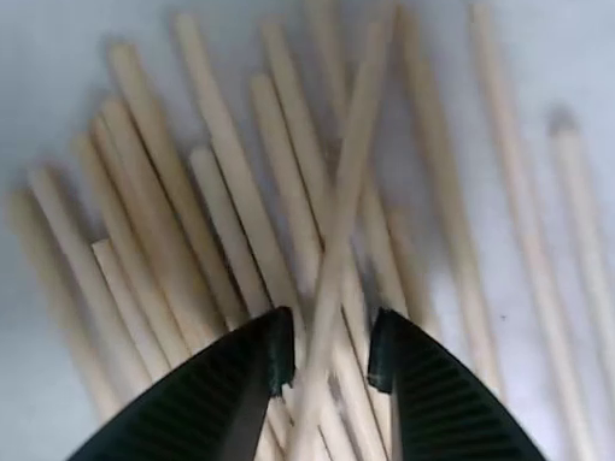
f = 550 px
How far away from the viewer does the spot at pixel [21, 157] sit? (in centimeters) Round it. 12cm
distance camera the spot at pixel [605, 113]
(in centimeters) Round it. 13cm
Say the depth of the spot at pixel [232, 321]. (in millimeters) 141mm
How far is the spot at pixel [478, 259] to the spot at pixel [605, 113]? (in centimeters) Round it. 5cm
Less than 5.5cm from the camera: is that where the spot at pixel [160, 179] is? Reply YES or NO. NO
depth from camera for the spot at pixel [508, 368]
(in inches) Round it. 6in
